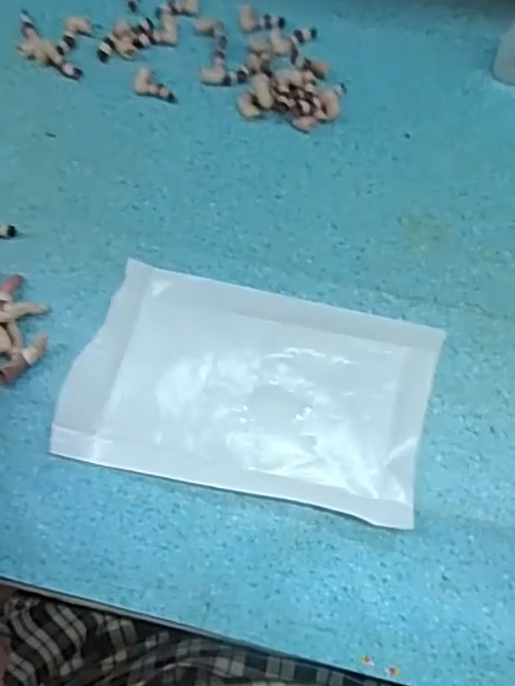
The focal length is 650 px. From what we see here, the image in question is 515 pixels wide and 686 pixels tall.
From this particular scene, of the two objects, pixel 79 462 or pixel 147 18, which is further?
pixel 147 18

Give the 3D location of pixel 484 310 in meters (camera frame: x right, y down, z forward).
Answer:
(0.132, -0.018, 0.384)

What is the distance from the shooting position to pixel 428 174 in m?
0.404

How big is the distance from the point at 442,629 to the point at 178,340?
21.9cm

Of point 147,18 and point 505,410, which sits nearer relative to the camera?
point 505,410

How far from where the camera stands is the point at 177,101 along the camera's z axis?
1.372 feet

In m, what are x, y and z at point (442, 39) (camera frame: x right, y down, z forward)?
(0.115, -0.188, 0.427)

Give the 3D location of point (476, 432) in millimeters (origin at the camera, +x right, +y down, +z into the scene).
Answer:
(124, 52, 368)

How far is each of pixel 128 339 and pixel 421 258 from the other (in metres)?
0.179

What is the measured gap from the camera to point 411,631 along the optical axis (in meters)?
0.344

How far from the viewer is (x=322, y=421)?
371 mm

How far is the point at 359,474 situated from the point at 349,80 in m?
0.243

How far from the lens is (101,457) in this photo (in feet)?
1.197

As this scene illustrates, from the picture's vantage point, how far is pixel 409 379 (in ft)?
1.225

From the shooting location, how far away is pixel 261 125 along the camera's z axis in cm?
41.5

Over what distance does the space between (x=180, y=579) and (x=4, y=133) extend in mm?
293

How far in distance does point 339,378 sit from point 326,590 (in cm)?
11.9

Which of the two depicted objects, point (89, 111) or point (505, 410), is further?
point (89, 111)

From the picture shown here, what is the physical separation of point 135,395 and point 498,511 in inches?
8.50

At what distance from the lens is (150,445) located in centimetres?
37.2

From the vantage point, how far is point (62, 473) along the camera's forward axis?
36.8 cm
